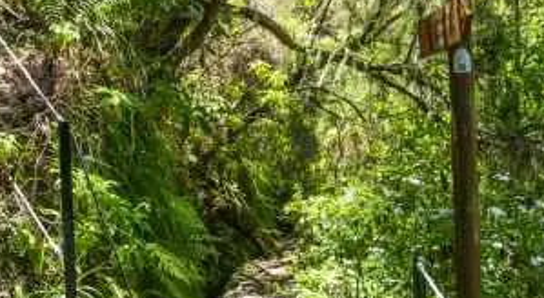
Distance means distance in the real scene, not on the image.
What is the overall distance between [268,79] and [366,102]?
1.54 meters

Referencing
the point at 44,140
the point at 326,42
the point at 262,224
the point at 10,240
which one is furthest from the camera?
the point at 262,224

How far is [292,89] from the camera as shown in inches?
282

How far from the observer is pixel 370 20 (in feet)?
21.3

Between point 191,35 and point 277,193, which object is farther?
point 277,193

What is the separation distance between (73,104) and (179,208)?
1.00 metres

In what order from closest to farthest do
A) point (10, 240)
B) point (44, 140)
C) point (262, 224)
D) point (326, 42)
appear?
point (10, 240) → point (44, 140) → point (326, 42) → point (262, 224)

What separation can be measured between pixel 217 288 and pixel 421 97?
2.88 m

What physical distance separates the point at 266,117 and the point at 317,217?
88.1 inches

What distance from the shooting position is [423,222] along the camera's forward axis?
487 centimetres

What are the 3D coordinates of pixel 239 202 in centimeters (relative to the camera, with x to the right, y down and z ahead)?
(-35, 56, 843)

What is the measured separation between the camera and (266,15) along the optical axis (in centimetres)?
774

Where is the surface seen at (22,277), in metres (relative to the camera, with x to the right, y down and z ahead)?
(-1.08, 0.56, 3.41)

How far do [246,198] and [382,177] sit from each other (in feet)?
11.8

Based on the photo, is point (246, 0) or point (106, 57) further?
point (246, 0)

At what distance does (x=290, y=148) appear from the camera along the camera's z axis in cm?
912

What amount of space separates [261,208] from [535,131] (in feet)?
14.5

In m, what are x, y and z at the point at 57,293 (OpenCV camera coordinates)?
(-0.92, 0.62, 3.37)

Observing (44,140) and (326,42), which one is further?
(326,42)

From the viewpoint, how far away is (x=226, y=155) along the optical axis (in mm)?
8355

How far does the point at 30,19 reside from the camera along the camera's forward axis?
15.7 ft

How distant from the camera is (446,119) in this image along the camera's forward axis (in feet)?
17.1

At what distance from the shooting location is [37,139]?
4.02m
